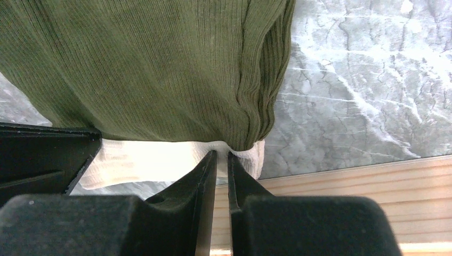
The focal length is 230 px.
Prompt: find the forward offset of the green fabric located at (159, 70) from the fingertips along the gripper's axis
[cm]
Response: 1.6 cm

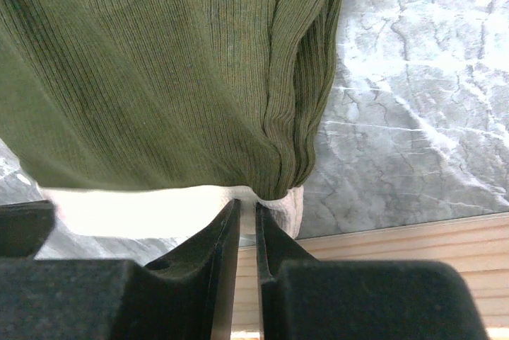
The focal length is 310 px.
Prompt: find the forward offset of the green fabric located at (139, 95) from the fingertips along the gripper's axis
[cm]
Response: 1.7 cm

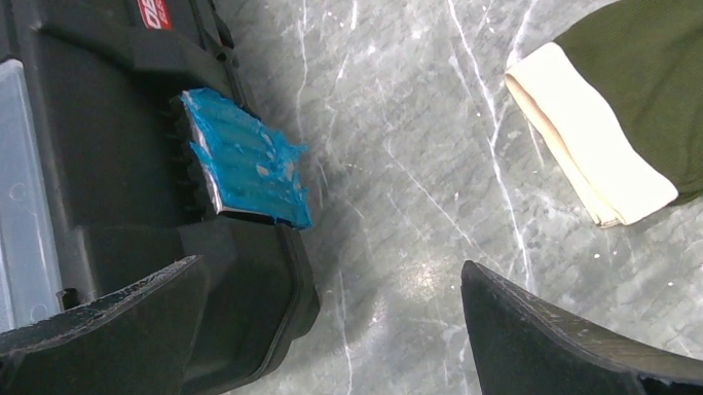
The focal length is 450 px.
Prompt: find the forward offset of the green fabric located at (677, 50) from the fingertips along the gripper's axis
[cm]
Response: 18.1 cm

